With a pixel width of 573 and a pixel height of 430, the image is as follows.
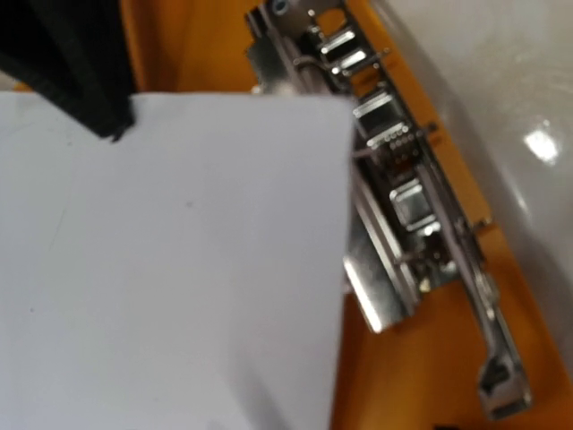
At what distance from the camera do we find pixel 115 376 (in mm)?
138

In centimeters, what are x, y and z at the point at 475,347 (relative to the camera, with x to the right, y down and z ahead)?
(4.3, 2.9, 9.4)

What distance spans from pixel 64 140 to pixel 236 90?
0.232 ft

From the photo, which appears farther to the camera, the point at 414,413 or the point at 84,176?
the point at 84,176

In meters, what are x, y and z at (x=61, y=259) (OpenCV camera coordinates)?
(-0.080, 0.016, 0.156)

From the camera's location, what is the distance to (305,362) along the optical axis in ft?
0.325

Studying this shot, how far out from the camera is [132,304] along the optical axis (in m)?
0.135

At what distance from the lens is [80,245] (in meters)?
0.150

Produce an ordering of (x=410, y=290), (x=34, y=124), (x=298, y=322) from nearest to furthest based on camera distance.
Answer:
(x=410, y=290) → (x=298, y=322) → (x=34, y=124)

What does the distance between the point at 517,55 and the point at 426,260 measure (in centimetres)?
5.4

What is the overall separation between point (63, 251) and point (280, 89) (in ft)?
0.348

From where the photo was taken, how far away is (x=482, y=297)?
0.273ft

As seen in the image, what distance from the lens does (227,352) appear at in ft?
0.374

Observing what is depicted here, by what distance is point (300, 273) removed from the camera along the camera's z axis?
0.100 m

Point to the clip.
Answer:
(394, 225)

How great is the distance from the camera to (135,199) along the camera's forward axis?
0.446 feet

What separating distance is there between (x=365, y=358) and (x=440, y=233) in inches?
1.39

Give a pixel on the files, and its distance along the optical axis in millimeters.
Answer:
(180, 270), 125 millimeters

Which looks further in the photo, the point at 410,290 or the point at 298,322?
the point at 298,322
